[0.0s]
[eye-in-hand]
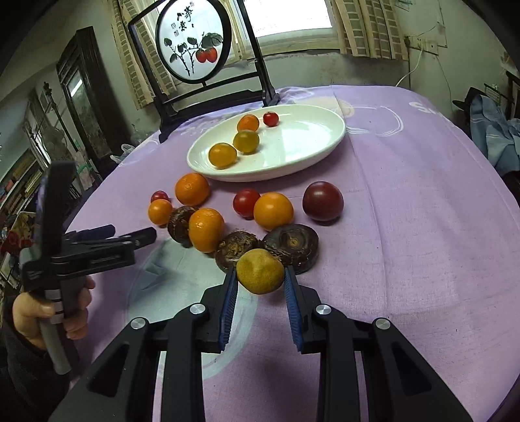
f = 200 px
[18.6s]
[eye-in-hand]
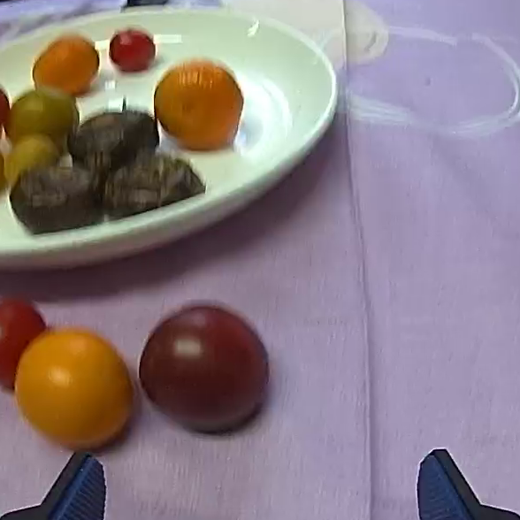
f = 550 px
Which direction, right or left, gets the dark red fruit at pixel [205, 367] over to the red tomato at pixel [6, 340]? left
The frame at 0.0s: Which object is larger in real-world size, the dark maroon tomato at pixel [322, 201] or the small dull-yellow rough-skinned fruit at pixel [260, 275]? the dark maroon tomato
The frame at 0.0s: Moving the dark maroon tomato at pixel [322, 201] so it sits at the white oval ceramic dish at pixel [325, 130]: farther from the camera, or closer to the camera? farther
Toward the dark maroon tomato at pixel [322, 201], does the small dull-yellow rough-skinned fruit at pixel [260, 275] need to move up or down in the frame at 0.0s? up
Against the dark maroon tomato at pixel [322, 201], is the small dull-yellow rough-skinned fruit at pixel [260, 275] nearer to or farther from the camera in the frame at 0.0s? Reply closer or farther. closer
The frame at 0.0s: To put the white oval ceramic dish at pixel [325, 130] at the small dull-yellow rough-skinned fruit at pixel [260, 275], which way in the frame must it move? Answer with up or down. down
